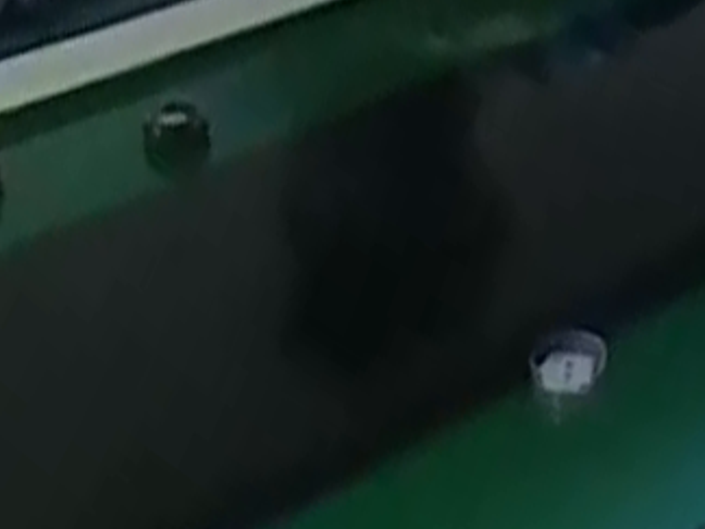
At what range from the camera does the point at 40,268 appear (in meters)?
0.689

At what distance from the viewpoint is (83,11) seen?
839 mm

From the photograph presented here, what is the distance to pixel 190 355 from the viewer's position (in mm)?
838

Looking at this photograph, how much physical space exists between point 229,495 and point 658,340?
0.323m

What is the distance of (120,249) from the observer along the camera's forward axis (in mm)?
736

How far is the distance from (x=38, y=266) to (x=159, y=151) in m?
0.077

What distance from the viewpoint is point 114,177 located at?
0.692 meters

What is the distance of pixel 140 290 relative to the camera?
2.510 feet

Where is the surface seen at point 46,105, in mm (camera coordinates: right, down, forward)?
(-142, -74, 705)

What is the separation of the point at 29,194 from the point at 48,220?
0.018 m

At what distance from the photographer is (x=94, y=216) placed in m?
0.698

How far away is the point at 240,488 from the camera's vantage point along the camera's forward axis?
0.868 m

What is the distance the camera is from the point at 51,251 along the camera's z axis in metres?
0.689

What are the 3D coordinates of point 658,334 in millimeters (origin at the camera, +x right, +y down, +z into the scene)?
(128, 29, 621)

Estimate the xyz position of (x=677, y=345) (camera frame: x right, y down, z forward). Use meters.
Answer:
(0.137, 0.034, 0.623)

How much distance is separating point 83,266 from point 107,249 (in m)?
0.018
